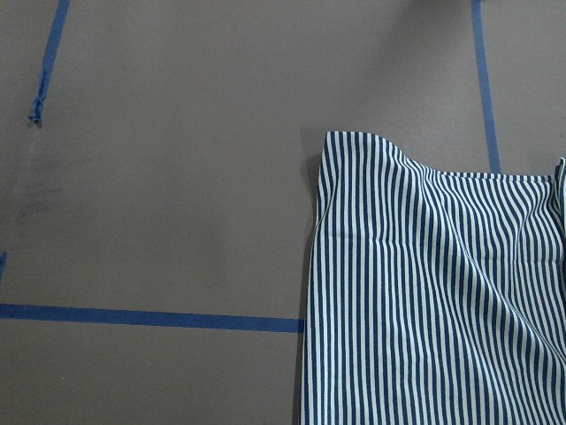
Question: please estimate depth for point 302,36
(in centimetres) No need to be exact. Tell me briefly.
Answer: It's about 39 cm away.

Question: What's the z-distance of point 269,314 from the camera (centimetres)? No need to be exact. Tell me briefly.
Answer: The camera is 31 cm from point 269,314.

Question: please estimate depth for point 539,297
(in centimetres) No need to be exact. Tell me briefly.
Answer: Roughly 33 cm.

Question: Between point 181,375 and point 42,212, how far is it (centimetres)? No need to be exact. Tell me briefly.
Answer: I get 16 cm.

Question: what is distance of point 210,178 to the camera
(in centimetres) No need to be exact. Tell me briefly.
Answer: Its depth is about 34 cm.

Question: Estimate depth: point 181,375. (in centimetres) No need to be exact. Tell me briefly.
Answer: Depth: 29 cm.

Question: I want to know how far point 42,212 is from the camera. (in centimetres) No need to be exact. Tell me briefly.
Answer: Roughly 31 cm from the viewpoint.

